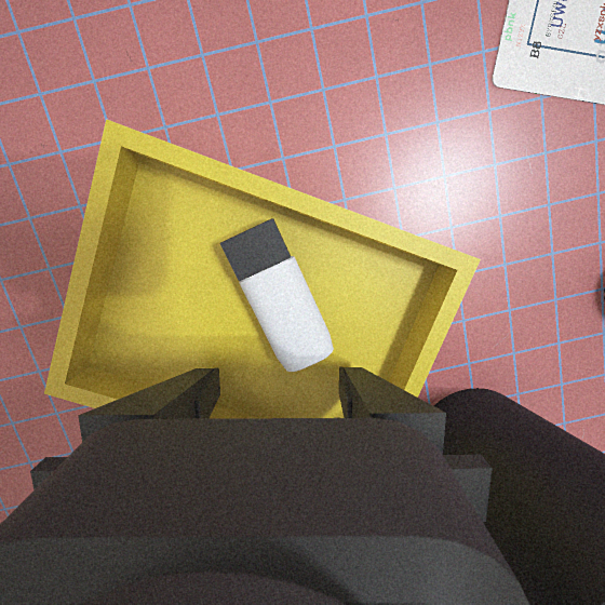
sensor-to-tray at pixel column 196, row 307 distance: 14.1 cm
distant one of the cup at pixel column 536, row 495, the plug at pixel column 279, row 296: the plug
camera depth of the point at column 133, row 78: 12.5 cm
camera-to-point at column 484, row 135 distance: 13.4 cm
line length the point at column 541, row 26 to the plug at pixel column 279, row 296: 13.1 cm
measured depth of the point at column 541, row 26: 12.6 cm
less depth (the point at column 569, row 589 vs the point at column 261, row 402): the point at column 569, row 589
